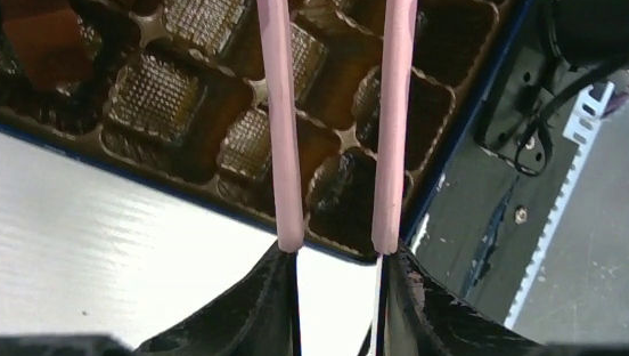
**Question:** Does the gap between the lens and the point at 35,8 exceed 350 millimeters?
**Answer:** No.

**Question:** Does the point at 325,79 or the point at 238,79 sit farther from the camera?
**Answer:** point at 325,79

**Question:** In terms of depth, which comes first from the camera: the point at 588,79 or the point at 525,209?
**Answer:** point at 588,79

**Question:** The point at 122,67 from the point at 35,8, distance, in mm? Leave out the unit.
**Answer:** 29

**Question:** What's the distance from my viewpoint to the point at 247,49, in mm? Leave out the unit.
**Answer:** 216

